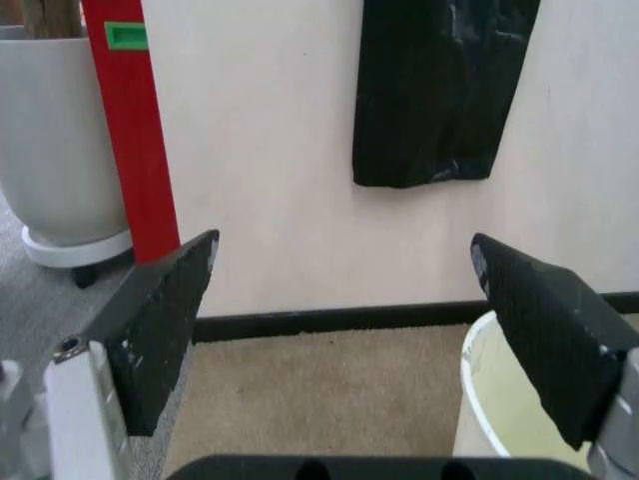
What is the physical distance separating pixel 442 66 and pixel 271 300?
525mm

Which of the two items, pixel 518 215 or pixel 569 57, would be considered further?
pixel 518 215

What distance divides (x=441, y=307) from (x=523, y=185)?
288mm

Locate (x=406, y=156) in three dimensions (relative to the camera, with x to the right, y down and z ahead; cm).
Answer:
(17.4, -12.4, 63.0)

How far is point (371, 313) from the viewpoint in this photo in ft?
2.702

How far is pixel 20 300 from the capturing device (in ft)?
2.937

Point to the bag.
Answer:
[439, 89]

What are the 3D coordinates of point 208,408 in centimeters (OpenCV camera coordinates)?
(-23.4, 26.6, 68.4)

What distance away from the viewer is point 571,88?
0.656m

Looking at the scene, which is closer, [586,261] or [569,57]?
[569,57]

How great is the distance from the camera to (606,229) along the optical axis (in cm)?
79.0

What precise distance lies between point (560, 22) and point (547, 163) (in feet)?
0.705

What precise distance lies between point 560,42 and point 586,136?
7.06 inches

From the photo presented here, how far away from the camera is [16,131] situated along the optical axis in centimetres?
74.7

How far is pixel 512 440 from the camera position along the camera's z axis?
511 mm

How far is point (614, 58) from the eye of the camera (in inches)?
25.25

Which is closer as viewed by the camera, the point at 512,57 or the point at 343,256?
the point at 512,57

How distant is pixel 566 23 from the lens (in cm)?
61.0
